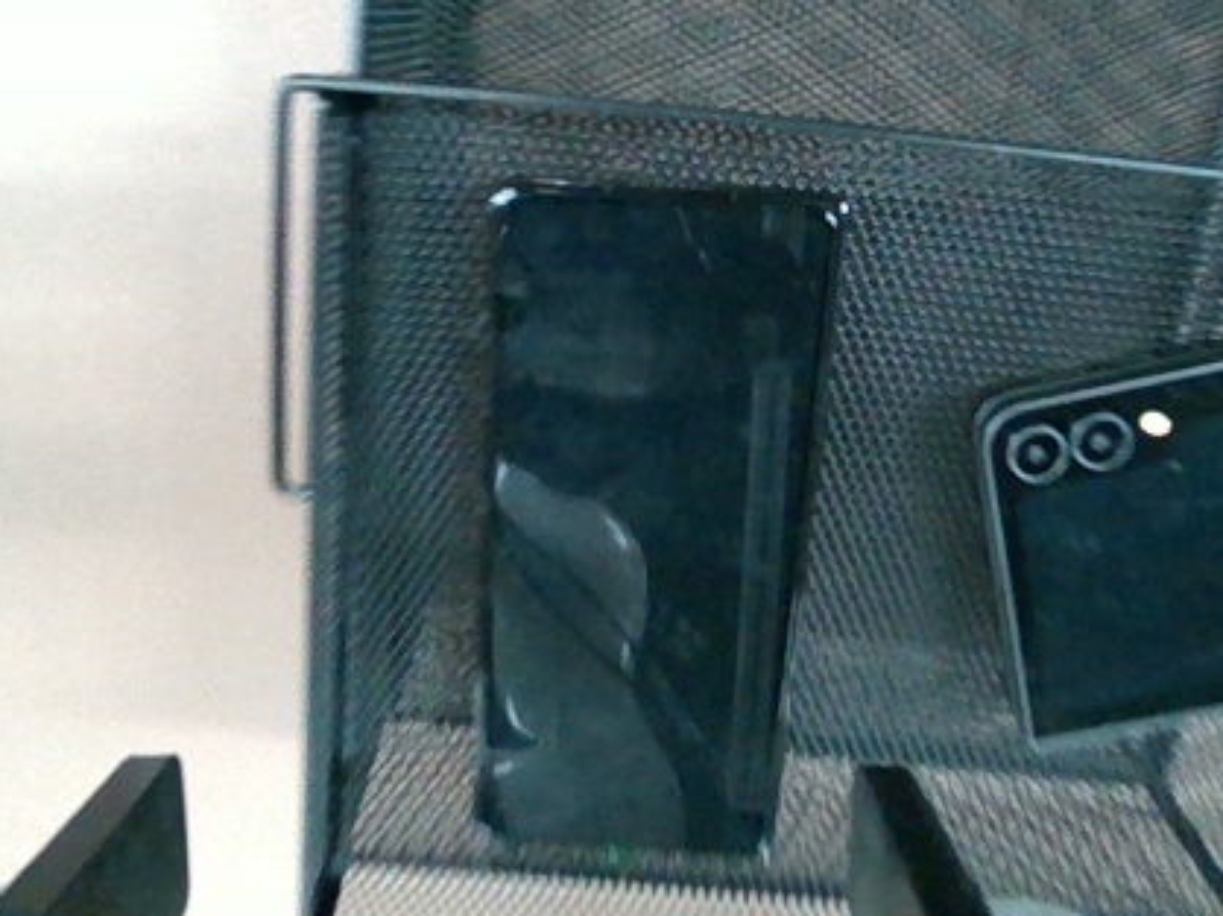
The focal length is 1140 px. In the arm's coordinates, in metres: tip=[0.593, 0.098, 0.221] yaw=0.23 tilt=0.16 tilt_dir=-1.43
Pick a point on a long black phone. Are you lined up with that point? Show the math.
Long black phone: at (653, 522)
Where the gripper would land: (557, 534)
Gap right in the image ≈ 0.021 m
Gap up in the image ≈ 0.002 m
Image right, in the arm's axes = (cos(yaw), sin(yaw)) = (cos(0.23), sin(0.23)) = (0.974, 0.228)
Image up, in the arm's axes = (-sin(yaw), cos(yaw)) = (-0.228, 0.974)
Move = gap right · image right + gap up · image up = 0.021 · (0.974, 0.228) + 0.002 · (-0.228, 0.974) = (0.020, 0.007) m
Target = tip + move = (0.593, 0.098) + (0.020, 0.007) = (0.613, 0.105) m
Distance to move = √(0.020² + 0.007²) = 0.021 m
Lined up (within 0.02 m)? 0.021 ≥ 0.02, so no
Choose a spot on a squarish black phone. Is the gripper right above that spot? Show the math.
Squarish black phone: at (1180, 539)
Where the gripper would land: (557, 534)
Gap right in the image ≈ 0.132 m
Gap up in the image ≈ 0.003 m
Image right, in the arm's axes = (cos(yaw), sin(yaw)) = (cos(0.23), sin(0.23)) = (0.974, 0.228)
Image up, in the arm's axes = (-sin(yaw), cos(yaw)) = (-0.228, 0.974)
Move = gap right · image right + gap up · image up = 0.132 · (0.974, 0.228) + 0.003 · (-0.228, 0.974) = (0.128, 0.033) m
Target = tip + move = (0.593, 0.098) + (0.128, 0.033) = (0.721, 0.131) m
Distance to move = √(0.128² + 0.033²) = 0.132 m
Lined up (within 0.02 m)? 0.132 ≥ 0.02, so no
